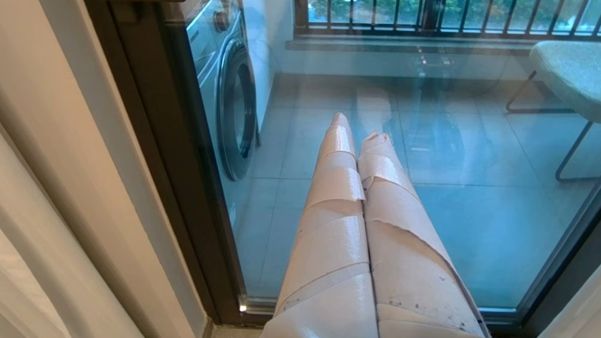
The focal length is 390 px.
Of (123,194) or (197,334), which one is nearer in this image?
(123,194)

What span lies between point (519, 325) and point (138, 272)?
1.084m

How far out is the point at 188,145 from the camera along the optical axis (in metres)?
0.768

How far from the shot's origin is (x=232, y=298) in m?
1.131

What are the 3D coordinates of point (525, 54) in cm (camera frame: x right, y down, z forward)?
(35.9, -18.2, 60.3)

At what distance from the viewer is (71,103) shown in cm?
61.6

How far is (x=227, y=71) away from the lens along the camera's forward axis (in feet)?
2.373

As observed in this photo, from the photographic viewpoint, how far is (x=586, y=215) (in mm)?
826

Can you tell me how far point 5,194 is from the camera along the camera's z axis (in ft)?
2.029

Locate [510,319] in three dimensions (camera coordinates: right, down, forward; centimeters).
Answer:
(63.8, 45.8, 113.2)

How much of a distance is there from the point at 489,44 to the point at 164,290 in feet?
2.812

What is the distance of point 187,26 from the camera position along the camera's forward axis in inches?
25.85

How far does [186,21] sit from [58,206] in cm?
43.4

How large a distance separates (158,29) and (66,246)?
42.0 centimetres

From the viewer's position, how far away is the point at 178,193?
33.83 inches

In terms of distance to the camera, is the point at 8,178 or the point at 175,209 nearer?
the point at 8,178

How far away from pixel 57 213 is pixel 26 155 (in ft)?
0.361

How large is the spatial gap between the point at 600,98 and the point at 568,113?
1.97 inches

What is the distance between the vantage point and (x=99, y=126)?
652 mm

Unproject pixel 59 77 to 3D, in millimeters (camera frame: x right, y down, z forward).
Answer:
(-350, -133, 589)

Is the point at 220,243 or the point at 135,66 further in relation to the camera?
the point at 220,243
